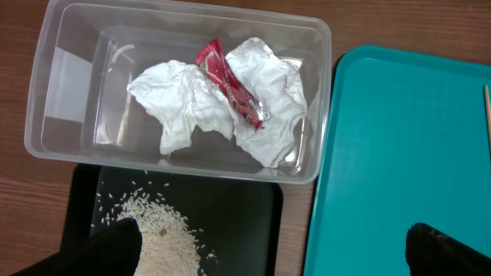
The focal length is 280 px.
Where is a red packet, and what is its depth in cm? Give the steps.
Pixel: (212, 64)
Opposite edges: (205, 48), (257, 128)
Span in pixels = sqrt((257 - 205)^2 + (128 - 48)^2) = 95 px
Physical span: about 12.6 cm
Distance = focal length * physical span / span in pixels = 280 * 12.6 / 95 = 37.1 cm
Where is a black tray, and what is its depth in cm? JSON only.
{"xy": [231, 207], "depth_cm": 39.2}
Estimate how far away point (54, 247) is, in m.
0.383
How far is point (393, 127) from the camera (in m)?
0.407
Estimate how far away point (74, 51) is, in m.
0.342
